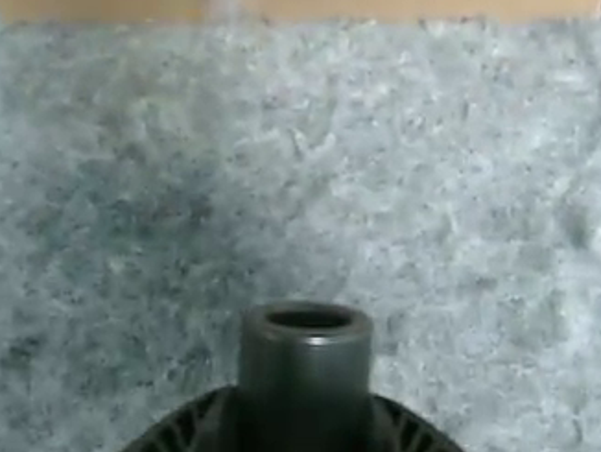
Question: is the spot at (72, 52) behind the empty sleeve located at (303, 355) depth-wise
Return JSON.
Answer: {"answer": true}

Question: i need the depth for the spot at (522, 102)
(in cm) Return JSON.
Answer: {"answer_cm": 19.2}

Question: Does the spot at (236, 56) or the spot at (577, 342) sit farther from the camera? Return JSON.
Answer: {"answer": "spot at (236, 56)"}

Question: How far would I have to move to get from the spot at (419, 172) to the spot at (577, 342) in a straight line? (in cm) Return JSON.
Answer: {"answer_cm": 5.2}

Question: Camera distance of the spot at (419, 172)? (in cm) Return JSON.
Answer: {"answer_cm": 19.2}

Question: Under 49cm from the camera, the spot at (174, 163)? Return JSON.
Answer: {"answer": true}

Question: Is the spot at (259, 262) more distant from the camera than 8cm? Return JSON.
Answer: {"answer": true}

